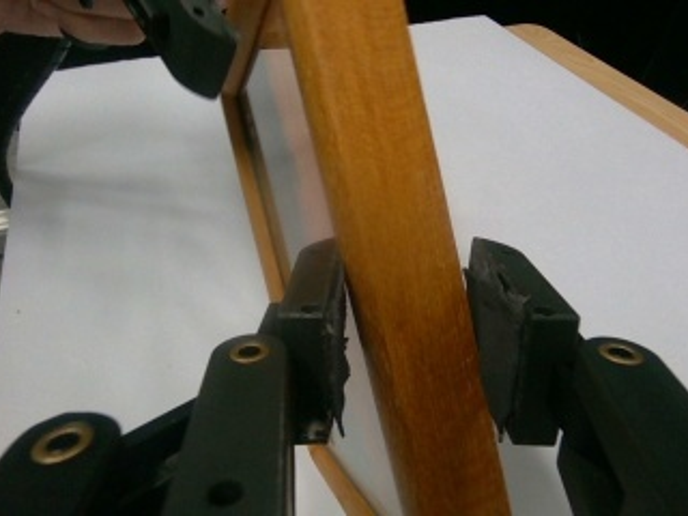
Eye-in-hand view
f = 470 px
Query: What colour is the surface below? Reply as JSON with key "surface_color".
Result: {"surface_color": "white"}
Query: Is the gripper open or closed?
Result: It is open, with its jaws apart on either side of a wooden bar.
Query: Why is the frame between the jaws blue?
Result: It isn't blue; it's brown.
Query: From the camera's viewpoint, is pixel 164,323 closer in than pixel 547,112? True or false?
Result: True
Query: Give the 3D distance separating pixel 59,89 and the spot at 390,235.
Result: 46.8 centimetres
Query: Is pixel 325,314 more than 20 centimetres from where the picture was taken? True or false?
Result: False
Query: Tell me the distance between the camera and the spot at 390,235.
Result: 8.4 centimetres
